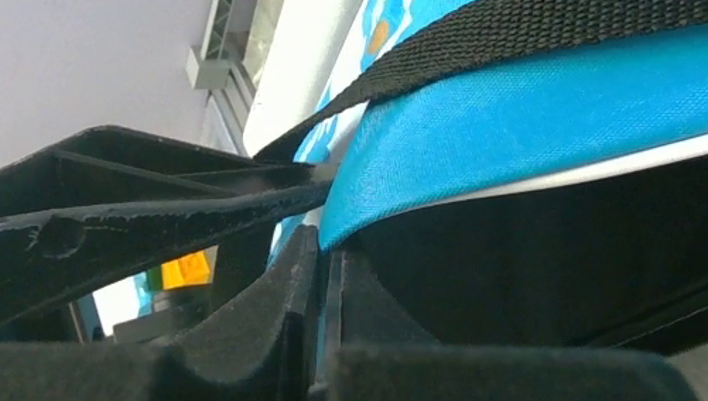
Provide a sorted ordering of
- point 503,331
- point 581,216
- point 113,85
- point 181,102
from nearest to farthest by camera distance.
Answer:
point 581,216
point 503,331
point 113,85
point 181,102

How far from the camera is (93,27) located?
52.8 cm

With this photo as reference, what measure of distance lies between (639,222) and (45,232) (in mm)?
189

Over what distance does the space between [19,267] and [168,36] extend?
49.5cm

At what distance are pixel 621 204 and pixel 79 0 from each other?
465 mm

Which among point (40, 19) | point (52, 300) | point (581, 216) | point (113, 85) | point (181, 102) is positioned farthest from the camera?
point (181, 102)

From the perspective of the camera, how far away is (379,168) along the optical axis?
124 mm

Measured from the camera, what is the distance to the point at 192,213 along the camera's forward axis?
140mm

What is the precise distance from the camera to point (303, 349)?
76 millimetres

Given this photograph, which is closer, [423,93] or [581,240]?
[423,93]

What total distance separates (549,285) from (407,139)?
0.467ft

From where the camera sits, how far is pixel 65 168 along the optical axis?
15.7cm

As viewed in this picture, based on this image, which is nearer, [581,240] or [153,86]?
[581,240]

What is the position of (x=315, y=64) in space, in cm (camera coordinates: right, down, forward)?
(-2.1, -7.5, 33.4)

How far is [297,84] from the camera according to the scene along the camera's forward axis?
34.8 cm

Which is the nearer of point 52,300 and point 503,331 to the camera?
point 52,300

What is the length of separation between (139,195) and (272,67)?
215mm

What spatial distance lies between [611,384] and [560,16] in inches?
3.59

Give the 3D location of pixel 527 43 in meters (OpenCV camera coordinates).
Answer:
(0.032, -0.029, 0.111)

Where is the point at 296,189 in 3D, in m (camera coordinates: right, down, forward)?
(-0.015, -0.003, 0.156)

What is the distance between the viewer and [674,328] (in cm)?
21.5

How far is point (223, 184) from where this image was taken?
0.161 metres

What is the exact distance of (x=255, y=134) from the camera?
39.2 centimetres
